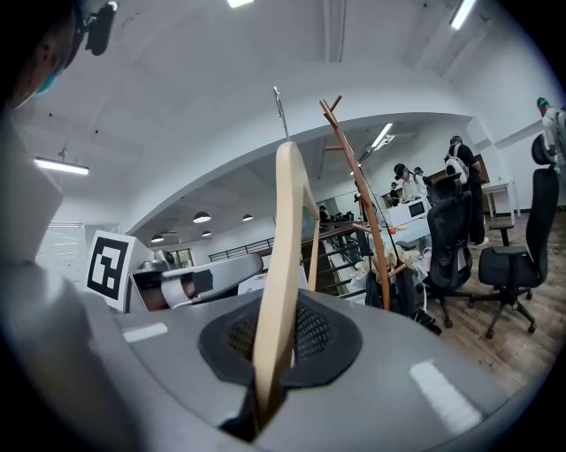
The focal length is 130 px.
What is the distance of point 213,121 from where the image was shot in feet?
5.00

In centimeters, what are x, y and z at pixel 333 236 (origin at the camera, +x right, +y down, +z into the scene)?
(49.9, 13.1, 132.9)

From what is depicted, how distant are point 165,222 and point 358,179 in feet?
22.97

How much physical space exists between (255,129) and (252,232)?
610.1 centimetres

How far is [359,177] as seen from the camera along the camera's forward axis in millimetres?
492

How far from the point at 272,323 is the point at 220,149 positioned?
1955 millimetres

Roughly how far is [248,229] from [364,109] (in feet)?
22.67

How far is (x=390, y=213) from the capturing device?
57.25 inches

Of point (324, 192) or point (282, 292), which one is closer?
point (282, 292)

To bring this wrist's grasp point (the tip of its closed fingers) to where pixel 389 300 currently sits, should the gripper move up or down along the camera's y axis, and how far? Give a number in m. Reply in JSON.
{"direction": "down", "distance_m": 0.290}

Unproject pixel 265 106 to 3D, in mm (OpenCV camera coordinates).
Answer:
(-261, -1547, 1413)

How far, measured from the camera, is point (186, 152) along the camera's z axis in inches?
63.43

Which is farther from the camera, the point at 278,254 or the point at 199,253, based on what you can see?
the point at 199,253

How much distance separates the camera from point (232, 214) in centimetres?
667.6

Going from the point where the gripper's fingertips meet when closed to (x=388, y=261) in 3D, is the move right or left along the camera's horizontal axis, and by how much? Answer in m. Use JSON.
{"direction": "right", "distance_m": 0.548}

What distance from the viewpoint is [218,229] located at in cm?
671.3

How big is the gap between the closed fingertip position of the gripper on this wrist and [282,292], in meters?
0.03

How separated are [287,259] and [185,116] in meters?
2.83

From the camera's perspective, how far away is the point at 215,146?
60.06 inches

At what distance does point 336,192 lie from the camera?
20.488 feet

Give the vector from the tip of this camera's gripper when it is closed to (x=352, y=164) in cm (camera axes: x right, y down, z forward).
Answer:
(28.9, -30.2, 39.5)

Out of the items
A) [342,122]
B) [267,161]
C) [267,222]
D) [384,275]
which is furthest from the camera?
[267,222]

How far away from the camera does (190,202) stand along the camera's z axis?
4.79 m

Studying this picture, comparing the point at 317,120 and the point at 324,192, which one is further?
the point at 324,192

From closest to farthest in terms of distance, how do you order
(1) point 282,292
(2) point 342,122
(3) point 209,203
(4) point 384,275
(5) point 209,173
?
(1) point 282,292, (4) point 384,275, (2) point 342,122, (5) point 209,173, (3) point 209,203

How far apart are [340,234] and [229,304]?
4.553 ft

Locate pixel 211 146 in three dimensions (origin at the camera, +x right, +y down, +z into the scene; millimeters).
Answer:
(-1004, -1045, 1535)
